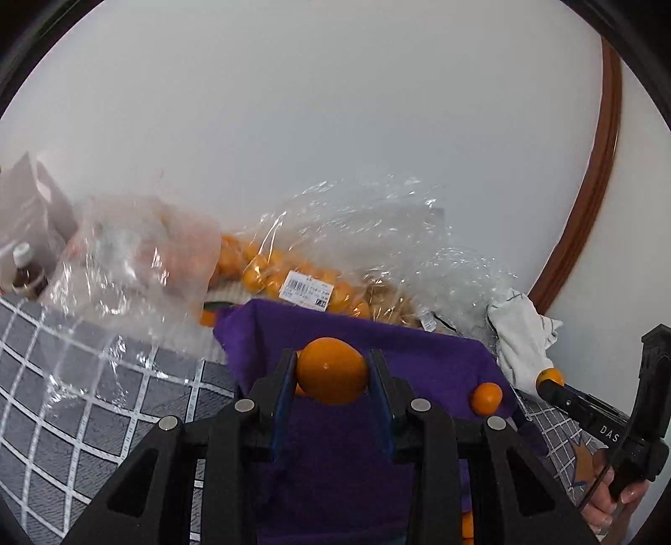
From the camera's point of view, is the spot at column 409, row 472 more than 24 cm away?
=> no
Estimate how far from the lens the spot at column 284, row 197 is.
=> 34.2 cm
From where this photo was taken, how far away is the spot at column 503, row 261?
=> 49.2 cm
Distance from camera to the spot at column 529, row 354: does it exceed 20 cm?
=> yes
Please report the distance between the lens and the spot at column 186, row 372.
=> 17.7 cm
